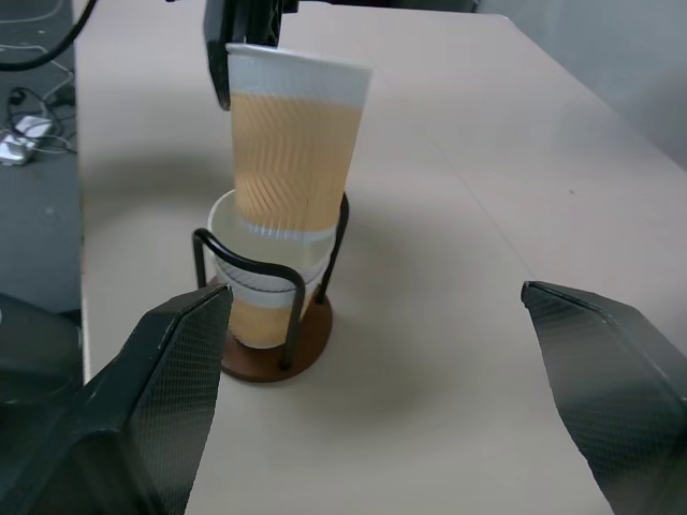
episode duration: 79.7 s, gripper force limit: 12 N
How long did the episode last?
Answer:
79.7 s
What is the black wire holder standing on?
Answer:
the pale tabletop
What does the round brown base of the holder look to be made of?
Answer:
It looks like wood.
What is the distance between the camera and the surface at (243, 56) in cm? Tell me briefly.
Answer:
The surface at (243, 56) has a depth from the camera of 17.0 centimeters.
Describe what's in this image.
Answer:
A gripper's-eye view of a pale table where a second black gripper holds a paper cup with a tan sleeve over another cup in a wire holder with a round brown base.
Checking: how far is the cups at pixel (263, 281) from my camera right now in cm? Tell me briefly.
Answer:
From the lens, the cups at pixel (263, 281) is about 22.4 centimeters away.
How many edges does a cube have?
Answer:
A cube has 12 edges.
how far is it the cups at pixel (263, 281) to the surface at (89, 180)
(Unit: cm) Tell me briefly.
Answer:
From the cups at pixel (263, 281) to the surface at (89, 180) it is 25.1 centimeters.
